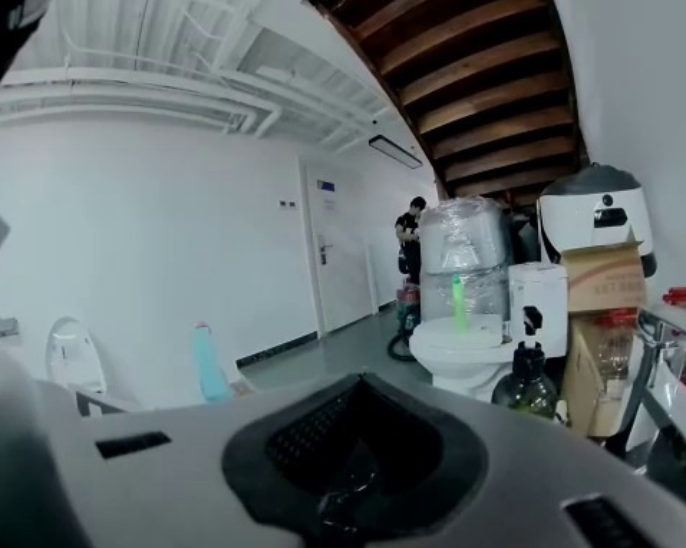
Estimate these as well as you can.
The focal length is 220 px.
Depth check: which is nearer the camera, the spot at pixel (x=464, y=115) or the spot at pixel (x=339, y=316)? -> spot at pixel (x=464, y=115)
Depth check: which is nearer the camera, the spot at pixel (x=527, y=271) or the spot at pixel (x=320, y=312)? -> spot at pixel (x=527, y=271)
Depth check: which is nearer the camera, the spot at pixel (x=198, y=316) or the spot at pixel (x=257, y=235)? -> spot at pixel (x=198, y=316)
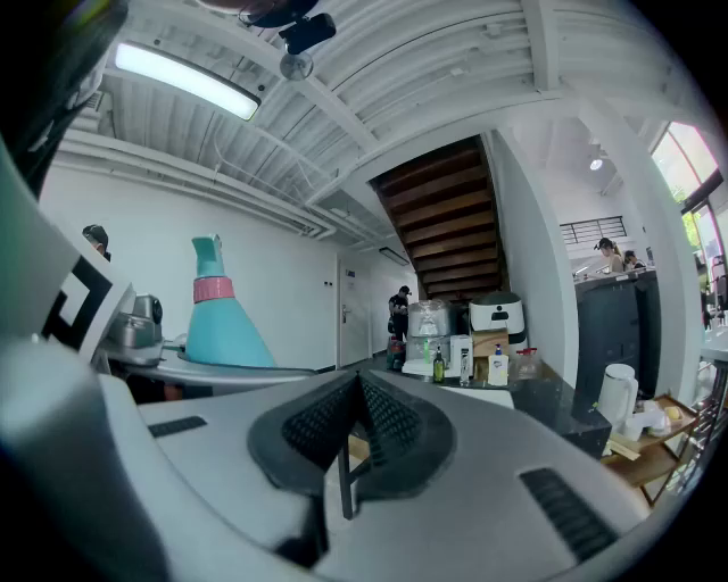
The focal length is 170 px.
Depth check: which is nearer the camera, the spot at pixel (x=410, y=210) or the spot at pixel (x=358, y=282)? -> spot at pixel (x=410, y=210)
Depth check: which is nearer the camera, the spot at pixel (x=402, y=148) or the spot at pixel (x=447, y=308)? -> spot at pixel (x=402, y=148)
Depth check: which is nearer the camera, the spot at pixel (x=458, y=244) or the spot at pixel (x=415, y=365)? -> spot at pixel (x=415, y=365)
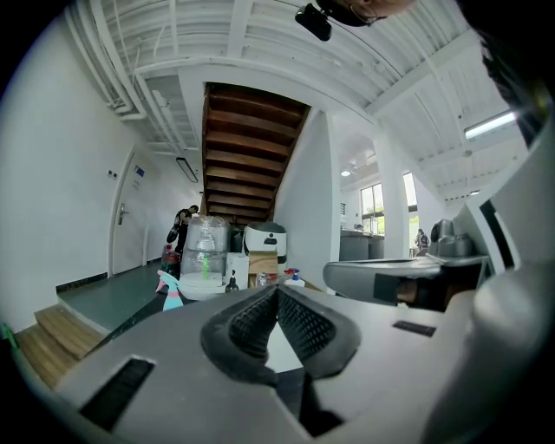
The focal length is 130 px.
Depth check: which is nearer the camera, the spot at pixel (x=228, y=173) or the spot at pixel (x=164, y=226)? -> spot at pixel (x=228, y=173)
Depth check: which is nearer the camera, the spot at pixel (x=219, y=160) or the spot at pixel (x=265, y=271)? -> spot at pixel (x=265, y=271)
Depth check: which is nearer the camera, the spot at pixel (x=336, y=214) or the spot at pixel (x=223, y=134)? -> spot at pixel (x=336, y=214)
